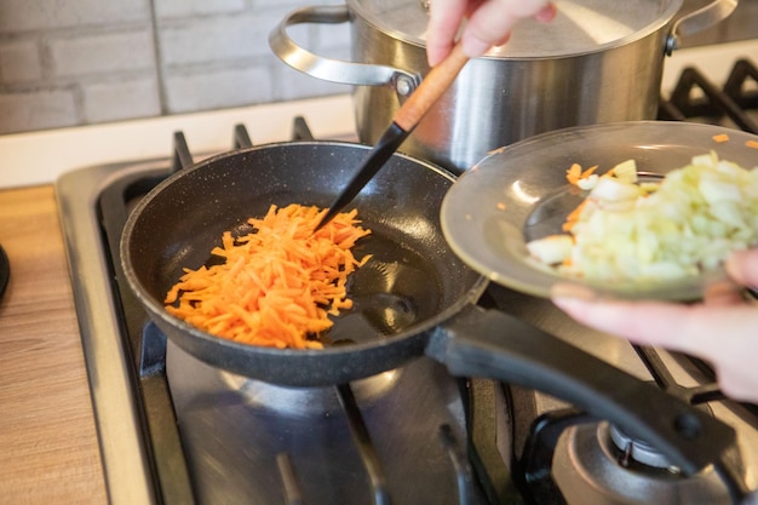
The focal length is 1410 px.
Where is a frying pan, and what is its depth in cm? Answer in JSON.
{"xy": [383, 291], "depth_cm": 89.6}
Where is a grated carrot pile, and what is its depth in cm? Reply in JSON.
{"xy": [274, 279], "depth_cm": 86.5}
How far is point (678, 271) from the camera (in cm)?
72.9
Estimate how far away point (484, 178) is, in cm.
83.3
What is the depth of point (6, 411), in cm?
84.2
